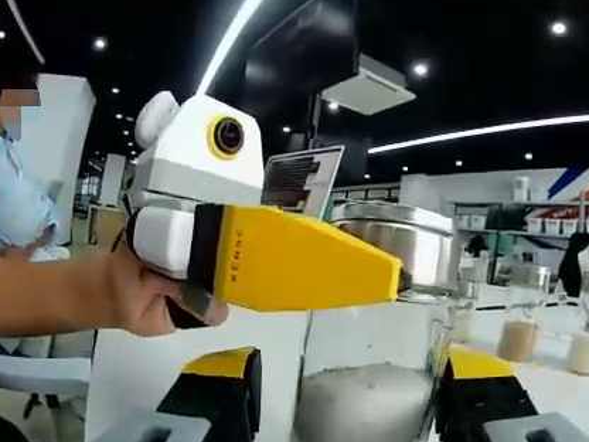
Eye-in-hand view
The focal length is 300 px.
- depth from camera for the spot at <319, 41>
- Looking through the camera, the spot at <319, 41> is about 0.695 m away.
- Estimate the distance between the camera and the spot at <384, 218>.
- From the look of it, the spot at <384, 218> is 0.072 m from the camera.
- Camera-to-spot at <146, 173> range?
- The distance from the camera to the spot at <146, 173> is 0.144 m.
- between the spot at <431, 70> and the spot at <333, 101> which is further from camera
- Checking the spot at <431, 70> against the spot at <333, 101>, the farther from the camera turns out to be the spot at <333, 101>.
- Is the spot at <571, 343> in front of the spot at <368, 356>, as seen from the camera?
- no
- how far apart the spot at <319, 41> and the spot at <333, 101>
- From the spot at <319, 41> to the spot at <333, 101> it is 3.009 m.
